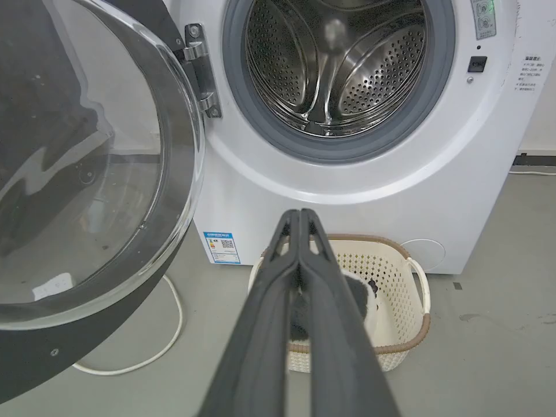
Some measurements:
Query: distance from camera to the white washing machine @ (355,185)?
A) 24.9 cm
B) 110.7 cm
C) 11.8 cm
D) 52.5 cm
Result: D)
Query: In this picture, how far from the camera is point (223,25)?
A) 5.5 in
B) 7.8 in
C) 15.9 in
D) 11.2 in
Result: C)
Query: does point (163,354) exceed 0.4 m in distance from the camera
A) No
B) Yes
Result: B)
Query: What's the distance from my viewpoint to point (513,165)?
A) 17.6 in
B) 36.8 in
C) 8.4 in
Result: B)
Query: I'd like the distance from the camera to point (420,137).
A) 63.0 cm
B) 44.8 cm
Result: B)
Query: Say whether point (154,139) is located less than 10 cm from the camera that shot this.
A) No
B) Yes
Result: A)
